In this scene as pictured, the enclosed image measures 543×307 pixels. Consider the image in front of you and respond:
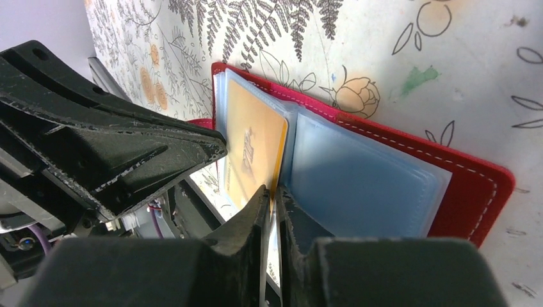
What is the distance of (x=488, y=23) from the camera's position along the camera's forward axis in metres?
0.07

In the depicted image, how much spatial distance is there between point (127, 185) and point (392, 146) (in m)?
0.15

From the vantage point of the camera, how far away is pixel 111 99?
6.43 inches

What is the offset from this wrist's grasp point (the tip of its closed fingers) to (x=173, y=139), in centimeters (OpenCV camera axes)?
(-5.7, -2.8, 1.1)

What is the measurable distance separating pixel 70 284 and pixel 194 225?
0.968ft

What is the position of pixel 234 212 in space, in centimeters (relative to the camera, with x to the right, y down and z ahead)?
(-3.1, 4.4, 22.0)

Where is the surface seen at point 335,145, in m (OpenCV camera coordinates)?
(0.024, -0.004, 0.110)

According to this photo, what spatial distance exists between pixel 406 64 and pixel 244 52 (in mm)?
90

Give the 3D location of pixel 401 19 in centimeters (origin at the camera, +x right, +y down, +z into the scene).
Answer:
(3.9, -4.2, 8.4)

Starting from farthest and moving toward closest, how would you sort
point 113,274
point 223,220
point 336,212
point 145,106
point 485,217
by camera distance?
point 145,106 > point 223,220 > point 336,212 > point 485,217 > point 113,274

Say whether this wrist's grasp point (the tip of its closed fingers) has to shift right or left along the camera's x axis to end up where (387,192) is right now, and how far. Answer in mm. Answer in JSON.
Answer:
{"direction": "right", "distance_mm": 40}

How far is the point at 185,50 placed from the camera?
20.4 cm

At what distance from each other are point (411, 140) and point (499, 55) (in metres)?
0.03

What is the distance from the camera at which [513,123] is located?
0.232ft

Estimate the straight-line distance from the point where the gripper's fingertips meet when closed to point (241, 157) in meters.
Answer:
0.03

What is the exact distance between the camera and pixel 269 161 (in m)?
0.14

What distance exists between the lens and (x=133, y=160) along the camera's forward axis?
16.3 cm

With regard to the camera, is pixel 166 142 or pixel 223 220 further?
pixel 223 220

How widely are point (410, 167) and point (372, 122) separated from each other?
2.2 cm

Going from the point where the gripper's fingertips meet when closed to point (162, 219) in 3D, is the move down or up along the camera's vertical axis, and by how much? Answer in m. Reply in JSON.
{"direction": "down", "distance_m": 0.080}

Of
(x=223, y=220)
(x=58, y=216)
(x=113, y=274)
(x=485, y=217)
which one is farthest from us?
(x=223, y=220)

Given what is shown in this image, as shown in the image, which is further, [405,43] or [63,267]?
[405,43]

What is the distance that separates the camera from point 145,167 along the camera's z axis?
16.7 cm

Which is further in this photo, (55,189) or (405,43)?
(55,189)

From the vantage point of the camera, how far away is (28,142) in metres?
0.13

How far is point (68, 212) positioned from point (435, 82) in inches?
7.40

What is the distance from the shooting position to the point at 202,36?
0.588 ft
